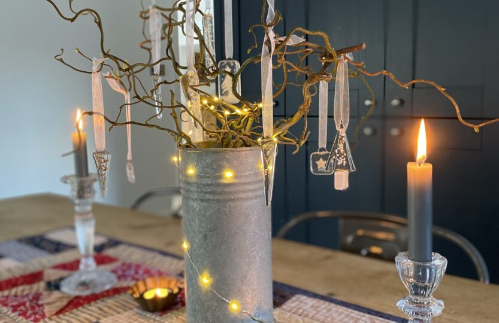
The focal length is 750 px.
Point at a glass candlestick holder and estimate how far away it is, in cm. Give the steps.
Pixel: (85, 241)
Endpoints: (81, 177), (88, 293)
Size in the image = √((88 − 81)² + (293 − 177)²) = 116 px
Physical size ≈ 16.8 cm
Distance = focal length × physical size ÷ size in the image = 750 × 16.8 ÷ 116 = 108.6 cm
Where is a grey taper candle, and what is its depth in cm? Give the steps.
Pixel: (419, 210)
Endpoints: (419, 162), (422, 262)
Size in the image = √((422 − 419)² + (262 − 162)²) = 100 px
Physical size ≈ 9.9 cm
Distance = focal length × physical size ÷ size in the image = 750 × 9.9 ÷ 100 = 74.2 cm
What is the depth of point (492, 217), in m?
0.901
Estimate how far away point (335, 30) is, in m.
0.958
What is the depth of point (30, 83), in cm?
122.2
